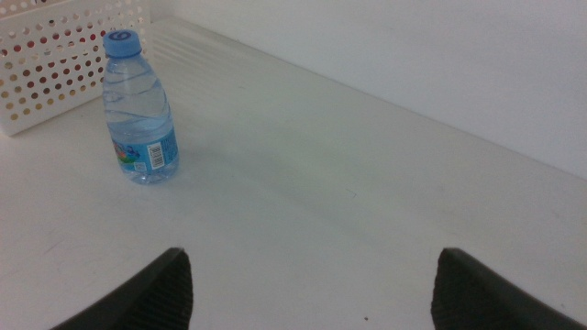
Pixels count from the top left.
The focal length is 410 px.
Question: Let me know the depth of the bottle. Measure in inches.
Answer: 16.0 in

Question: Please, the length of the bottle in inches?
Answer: 6.5 in

